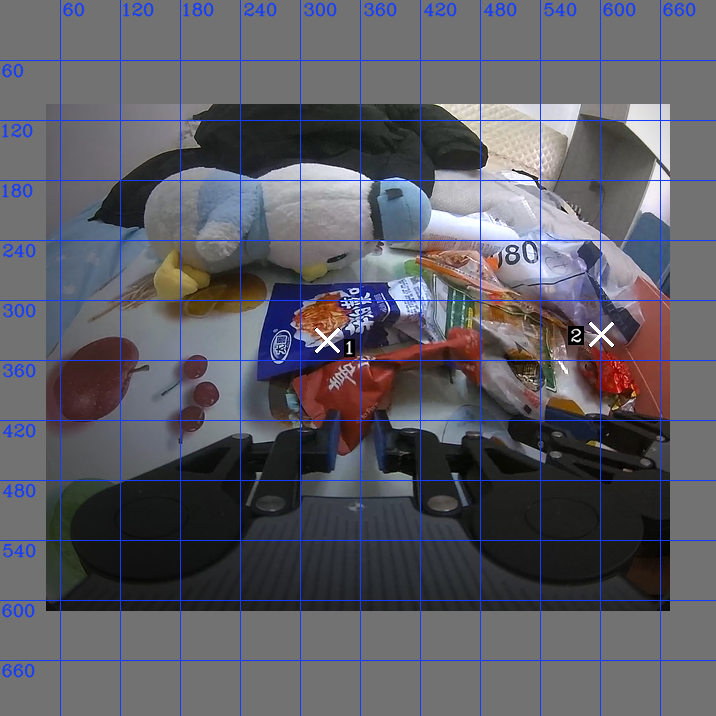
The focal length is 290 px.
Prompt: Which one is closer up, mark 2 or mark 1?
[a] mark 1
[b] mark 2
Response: [a] mark 1

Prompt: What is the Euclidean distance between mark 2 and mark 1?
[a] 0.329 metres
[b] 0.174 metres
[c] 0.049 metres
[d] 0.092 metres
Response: [a] 0.329 metres

